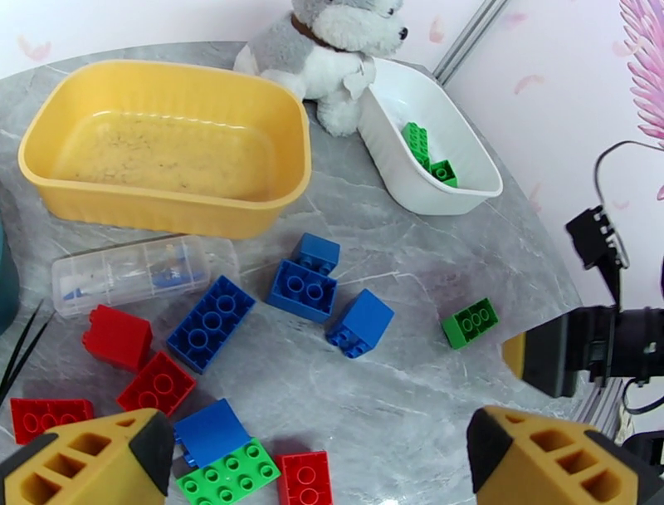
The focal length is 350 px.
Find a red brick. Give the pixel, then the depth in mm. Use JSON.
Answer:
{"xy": [305, 477], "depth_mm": 199}

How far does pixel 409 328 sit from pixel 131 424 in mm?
270

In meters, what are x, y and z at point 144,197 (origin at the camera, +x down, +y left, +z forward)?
(-0.041, 0.116, 0.201)

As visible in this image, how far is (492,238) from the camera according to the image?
433 mm

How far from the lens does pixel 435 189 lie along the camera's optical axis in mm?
332

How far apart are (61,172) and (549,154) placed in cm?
73.7

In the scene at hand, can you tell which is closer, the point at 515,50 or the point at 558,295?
the point at 558,295

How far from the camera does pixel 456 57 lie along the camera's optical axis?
61.9 centimetres

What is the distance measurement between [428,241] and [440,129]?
0.666 feet

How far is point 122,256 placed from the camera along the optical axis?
223 millimetres

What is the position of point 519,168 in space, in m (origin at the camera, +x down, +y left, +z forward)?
(-0.184, -0.393, 0.593)

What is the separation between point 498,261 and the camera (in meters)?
0.414

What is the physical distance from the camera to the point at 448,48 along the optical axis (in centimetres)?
61.9

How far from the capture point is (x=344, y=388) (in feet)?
0.853

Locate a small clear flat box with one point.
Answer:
(134, 269)

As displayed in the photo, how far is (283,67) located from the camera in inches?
11.87

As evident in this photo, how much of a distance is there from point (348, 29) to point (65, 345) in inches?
13.45

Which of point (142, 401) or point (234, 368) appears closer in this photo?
point (142, 401)

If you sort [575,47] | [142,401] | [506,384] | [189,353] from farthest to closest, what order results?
[575,47], [506,384], [189,353], [142,401]
